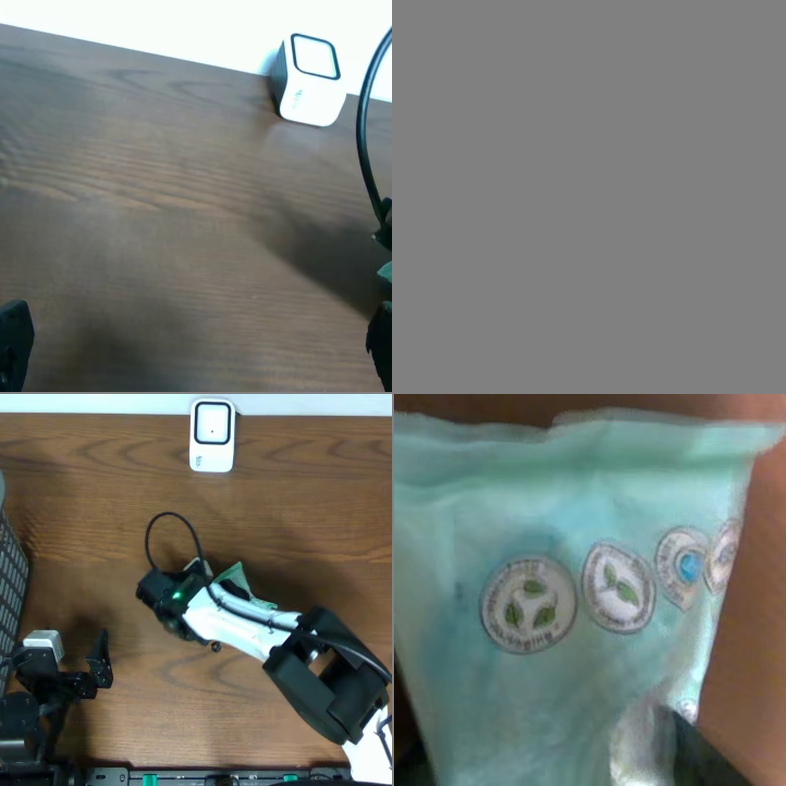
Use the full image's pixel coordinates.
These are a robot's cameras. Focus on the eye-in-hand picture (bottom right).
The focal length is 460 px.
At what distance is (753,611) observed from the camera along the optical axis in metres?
0.17

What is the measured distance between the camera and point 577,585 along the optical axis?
83mm

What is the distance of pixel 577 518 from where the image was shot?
3.43 inches

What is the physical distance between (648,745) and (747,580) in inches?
3.86

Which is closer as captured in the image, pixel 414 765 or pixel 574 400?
pixel 414 765

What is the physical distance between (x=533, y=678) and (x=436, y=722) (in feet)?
0.06

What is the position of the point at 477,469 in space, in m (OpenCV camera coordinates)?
(-0.020, -0.021, 0.079)

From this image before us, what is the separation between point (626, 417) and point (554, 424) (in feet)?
0.07

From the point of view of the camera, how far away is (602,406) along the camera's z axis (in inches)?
3.99

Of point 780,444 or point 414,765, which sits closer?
point 414,765

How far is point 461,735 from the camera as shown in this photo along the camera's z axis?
0.240 feet

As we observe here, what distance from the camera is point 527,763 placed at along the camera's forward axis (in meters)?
0.07

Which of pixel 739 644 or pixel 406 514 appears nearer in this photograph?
pixel 406 514

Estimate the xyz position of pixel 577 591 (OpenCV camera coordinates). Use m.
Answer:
(-0.002, 0.000, 0.083)

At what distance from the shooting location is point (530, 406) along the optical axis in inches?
3.49

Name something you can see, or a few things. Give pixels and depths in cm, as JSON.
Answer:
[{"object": "green packet", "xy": [533, 588], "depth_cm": 8.0}]

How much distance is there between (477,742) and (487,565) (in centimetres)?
2.9

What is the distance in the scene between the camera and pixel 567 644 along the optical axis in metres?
0.08
